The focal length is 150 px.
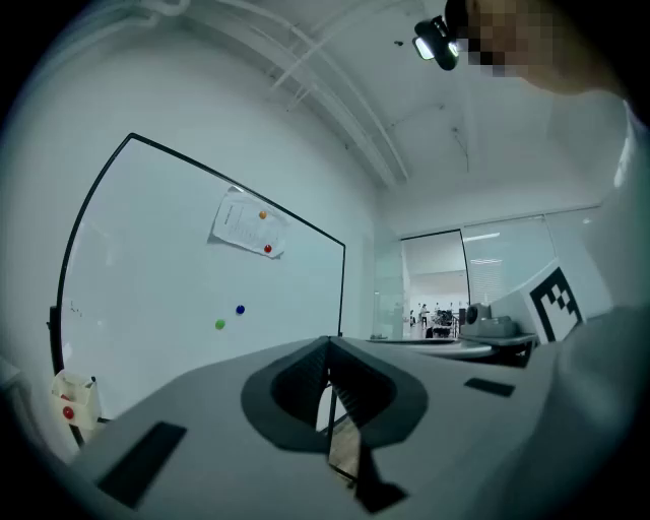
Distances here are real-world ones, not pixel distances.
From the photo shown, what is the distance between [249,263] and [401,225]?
267.3cm

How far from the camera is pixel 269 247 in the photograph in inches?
23.82

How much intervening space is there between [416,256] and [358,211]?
1386mm

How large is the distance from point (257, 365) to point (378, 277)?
63.47 inches

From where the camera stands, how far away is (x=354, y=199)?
2034 mm

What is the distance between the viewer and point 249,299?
0.513 meters

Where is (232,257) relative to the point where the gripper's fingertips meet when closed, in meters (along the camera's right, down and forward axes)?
(-0.333, -0.063, 0.374)

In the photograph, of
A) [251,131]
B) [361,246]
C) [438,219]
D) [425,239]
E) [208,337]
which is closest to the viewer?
[208,337]

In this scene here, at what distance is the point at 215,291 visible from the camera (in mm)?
426

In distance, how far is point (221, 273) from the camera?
45.0cm

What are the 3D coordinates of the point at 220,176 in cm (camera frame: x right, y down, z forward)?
(-39.0, -31.4, 46.3)

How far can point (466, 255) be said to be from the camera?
71.10 inches

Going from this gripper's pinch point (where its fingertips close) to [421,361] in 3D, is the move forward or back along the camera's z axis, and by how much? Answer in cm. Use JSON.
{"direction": "back", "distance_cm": 4.6}

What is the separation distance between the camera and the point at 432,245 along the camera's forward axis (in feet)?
7.634

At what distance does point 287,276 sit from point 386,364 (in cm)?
62.8

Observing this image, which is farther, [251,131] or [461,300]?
[461,300]

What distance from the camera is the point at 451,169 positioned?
6.624 ft

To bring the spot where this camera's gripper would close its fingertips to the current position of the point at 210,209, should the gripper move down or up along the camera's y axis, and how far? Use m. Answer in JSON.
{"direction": "up", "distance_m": 0.225}

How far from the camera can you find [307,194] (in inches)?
51.06

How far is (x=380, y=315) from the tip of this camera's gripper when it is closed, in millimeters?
1616

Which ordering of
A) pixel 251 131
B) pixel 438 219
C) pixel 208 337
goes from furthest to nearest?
pixel 438 219 → pixel 251 131 → pixel 208 337

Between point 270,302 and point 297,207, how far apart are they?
85.0 cm

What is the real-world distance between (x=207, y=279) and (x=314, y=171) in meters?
1.429

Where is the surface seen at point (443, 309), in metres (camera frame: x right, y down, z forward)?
(2.038, 0.853, 2.210)

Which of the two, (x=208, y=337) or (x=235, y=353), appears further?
(x=235, y=353)

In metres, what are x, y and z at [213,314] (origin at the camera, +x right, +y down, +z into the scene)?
(-0.356, 0.173, 0.409)

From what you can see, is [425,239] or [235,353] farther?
[425,239]
